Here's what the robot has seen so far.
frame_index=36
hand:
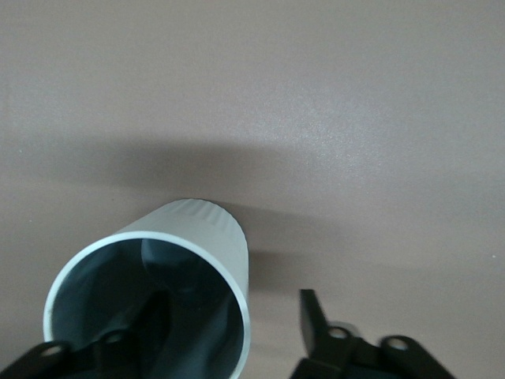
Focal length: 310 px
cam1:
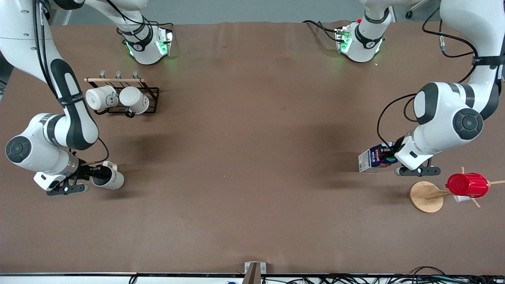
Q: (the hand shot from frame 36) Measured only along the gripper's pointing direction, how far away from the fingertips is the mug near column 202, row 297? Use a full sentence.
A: For the fingertips to be even with the mug near column 202, row 297, the arm must advance 1.7 inches.
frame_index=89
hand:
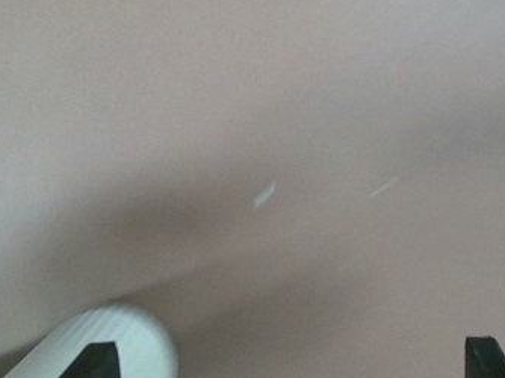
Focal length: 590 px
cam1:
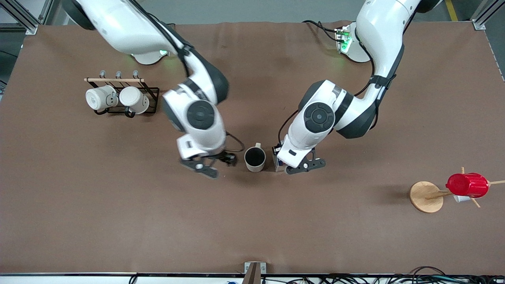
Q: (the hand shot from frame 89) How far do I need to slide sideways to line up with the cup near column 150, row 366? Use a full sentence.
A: Centering the tool tip on the cup near column 150, row 366 calls for a sideways translation of 3.5 inches to the left.
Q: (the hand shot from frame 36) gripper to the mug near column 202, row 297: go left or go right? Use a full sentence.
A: The side of the gripper that the mug near column 202, row 297 is on is the left.
